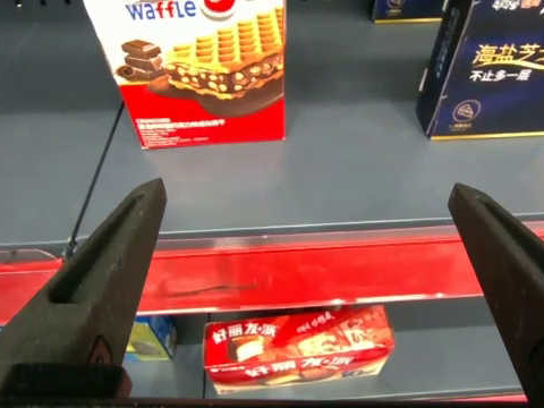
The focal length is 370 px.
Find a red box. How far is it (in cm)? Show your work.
Position in the image: (298, 346)
Edge pixels: (203, 359), (393, 338)
Apparent span = √((393 − 203)² + (359 − 338)²) = 191 px
Real span ≈ 24.1 cm
Distance = focal length × real span ÷ apparent span = 370 × 24.1 ÷ 191 = 46.7 cm
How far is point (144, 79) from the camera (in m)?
0.214
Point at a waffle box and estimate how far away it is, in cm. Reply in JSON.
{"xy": [201, 68], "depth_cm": 21.3}
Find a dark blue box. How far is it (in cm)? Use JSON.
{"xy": [535, 68], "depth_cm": 21.8}
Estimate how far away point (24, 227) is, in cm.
21.4
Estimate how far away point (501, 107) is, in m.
0.238
